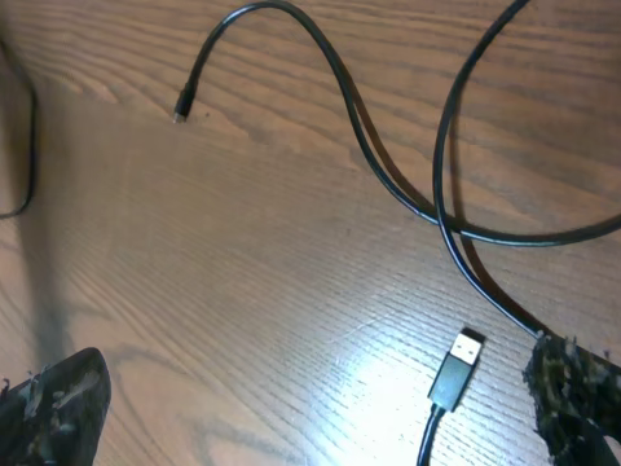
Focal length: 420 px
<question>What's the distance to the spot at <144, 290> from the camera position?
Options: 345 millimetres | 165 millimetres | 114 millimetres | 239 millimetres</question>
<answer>345 millimetres</answer>
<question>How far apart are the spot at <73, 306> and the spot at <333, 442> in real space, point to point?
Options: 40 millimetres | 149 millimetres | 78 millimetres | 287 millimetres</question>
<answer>287 millimetres</answer>
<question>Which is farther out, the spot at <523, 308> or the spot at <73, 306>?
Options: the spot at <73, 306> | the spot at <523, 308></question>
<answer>the spot at <73, 306></answer>
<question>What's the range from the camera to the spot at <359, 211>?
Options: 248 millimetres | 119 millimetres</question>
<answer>248 millimetres</answer>
